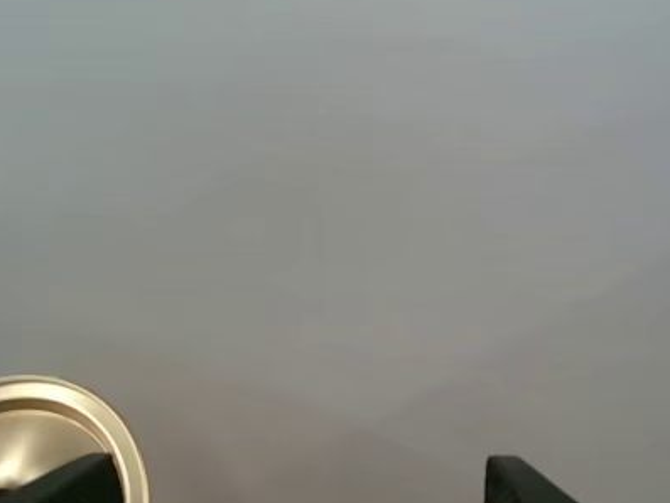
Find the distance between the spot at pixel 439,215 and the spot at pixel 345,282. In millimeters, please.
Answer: 75
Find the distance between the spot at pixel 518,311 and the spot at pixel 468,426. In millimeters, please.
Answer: 107
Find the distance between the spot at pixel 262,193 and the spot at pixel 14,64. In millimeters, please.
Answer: 144
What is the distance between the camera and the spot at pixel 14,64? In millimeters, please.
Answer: 363
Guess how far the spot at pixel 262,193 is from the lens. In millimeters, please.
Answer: 378
